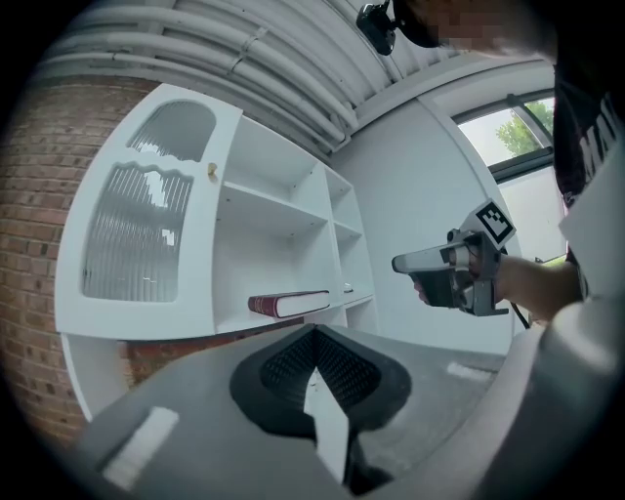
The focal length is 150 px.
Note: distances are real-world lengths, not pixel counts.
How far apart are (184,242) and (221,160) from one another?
210 mm

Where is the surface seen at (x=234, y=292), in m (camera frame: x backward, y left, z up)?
(-0.467, 0.274, -0.149)

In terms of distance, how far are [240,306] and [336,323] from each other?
0.348m

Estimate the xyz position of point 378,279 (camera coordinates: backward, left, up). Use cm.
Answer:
(-92.9, -43.3, -20.2)

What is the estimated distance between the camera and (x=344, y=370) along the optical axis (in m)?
0.073

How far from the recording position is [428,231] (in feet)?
2.467

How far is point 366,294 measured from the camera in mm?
660

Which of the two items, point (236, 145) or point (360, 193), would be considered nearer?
point (236, 145)

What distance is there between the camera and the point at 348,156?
121.5 centimetres

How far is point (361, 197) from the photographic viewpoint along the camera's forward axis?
1.085 meters

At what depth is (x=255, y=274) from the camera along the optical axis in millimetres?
537

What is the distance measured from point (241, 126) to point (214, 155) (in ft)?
0.838

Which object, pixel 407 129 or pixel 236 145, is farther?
pixel 407 129

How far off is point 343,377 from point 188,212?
1.049ft

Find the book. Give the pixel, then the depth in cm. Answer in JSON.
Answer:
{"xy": [288, 304], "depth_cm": 31.1}

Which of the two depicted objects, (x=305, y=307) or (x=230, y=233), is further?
(x=230, y=233)

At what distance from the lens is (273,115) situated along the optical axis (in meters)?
0.886

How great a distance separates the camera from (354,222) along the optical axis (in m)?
0.785
